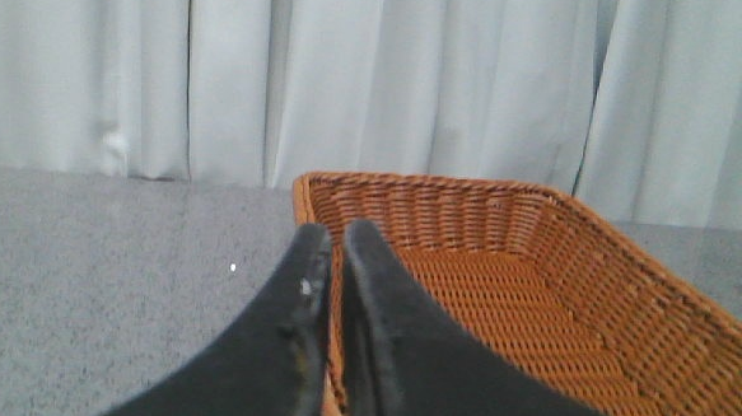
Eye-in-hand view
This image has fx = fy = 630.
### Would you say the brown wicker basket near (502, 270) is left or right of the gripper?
right

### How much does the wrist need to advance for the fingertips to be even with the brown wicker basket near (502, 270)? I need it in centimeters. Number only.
33.5

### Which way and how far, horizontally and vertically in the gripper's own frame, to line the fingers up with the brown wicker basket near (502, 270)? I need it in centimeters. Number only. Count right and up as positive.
(14.0, -22.2)

